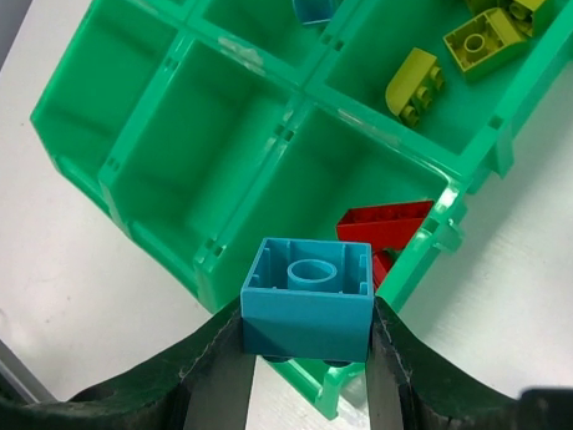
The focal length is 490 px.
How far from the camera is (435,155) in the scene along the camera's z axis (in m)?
0.263

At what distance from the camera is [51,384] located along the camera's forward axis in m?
0.494

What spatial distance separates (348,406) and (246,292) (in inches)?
10.11

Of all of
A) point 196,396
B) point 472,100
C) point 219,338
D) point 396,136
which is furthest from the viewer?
point 472,100

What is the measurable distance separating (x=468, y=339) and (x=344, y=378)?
93 millimetres

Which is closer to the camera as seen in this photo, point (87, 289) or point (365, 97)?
point (365, 97)

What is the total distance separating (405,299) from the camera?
32.7 centimetres

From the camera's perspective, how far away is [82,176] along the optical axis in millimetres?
460

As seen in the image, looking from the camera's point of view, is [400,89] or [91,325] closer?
[400,89]

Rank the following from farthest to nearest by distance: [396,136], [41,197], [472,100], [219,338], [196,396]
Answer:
[41,197] > [472,100] > [396,136] > [219,338] > [196,396]

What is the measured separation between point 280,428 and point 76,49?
1.185ft

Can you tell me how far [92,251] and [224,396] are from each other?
0.436 metres

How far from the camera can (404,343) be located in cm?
10.0

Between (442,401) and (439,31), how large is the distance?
13.53 inches

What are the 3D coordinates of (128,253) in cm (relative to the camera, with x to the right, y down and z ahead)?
(-14.9, 3.8, 47.6)

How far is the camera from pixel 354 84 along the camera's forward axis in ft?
1.079

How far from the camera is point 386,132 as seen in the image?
0.916 feet

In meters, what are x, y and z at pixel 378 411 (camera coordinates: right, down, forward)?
(0.019, 0.042, 0.099)

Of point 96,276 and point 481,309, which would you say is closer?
point 481,309

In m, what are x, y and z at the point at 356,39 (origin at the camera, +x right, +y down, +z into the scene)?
(0.045, -0.109, 0.309)

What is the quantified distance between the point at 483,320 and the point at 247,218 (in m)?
0.171

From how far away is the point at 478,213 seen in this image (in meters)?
0.327

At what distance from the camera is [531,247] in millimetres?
306
